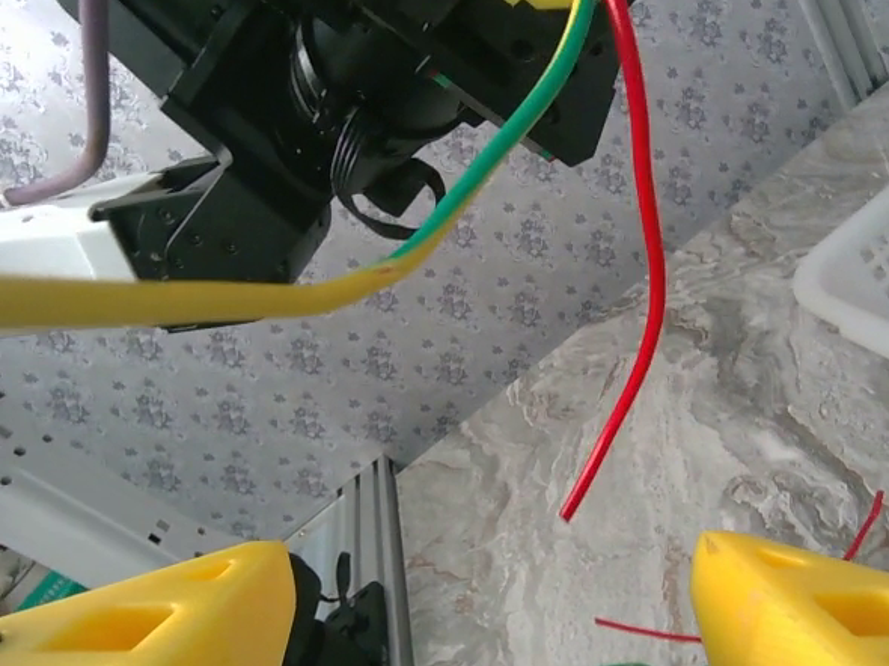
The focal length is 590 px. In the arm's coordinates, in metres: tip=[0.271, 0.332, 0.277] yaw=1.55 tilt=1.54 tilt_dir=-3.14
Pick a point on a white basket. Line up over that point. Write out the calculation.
White basket: pixel (882, 279)
Going straight down, the gripper lands: below the picture
Gap right in the picture ≈ 0.156 m
Gap up in the picture ≈ 0.244 m
Picture right, in the arm's axes = (cos(yaw), sin(yaw)) = (cos(1.55), sin(1.55)) = (0.021, 1.000)
Picture up, in the arm's axes = (-sin(yaw), cos(yaw)) = (-1.000, 0.021)
Move = gap right × picture right + gap up × picture up = 0.156 × (0.021, 1.000) + 0.244 × (-1.000, 0.021) = (-0.241, 0.161) m
New position = tip + move = (0.271, 0.332) + (-0.241, 0.161) = (0.030, 0.493) m
Length of the move = √((-0.241)² + 0.161²) = 0.290 m
Already lined up (within 0.02 m)? 0.290 ≥ 0.02, so no
